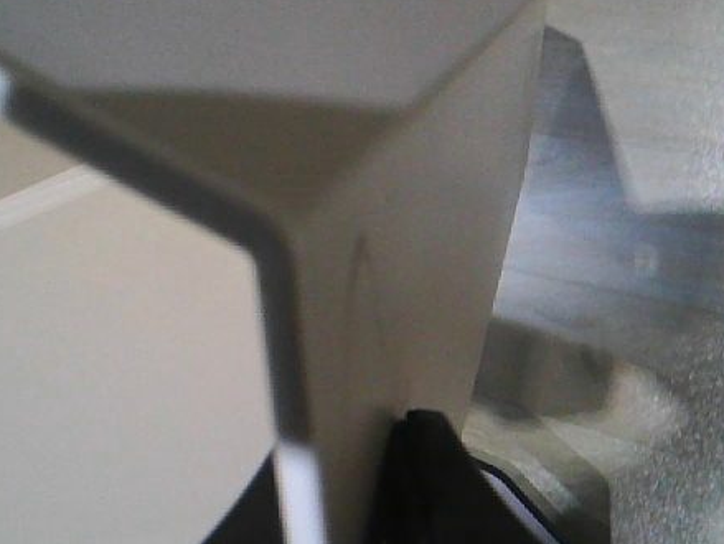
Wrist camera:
How far off is the surface at (611, 325) from whoever took this picture?
Answer:
73.4 cm
If I'm looking through this camera, how far away is the surface at (45, 457)?
Answer:
28.4 cm
the camera and the surface at (597, 48) more than 100 cm apart?
Answer:
no
How far back from the lens is the surface at (338, 81)?
Answer:
12.1 cm
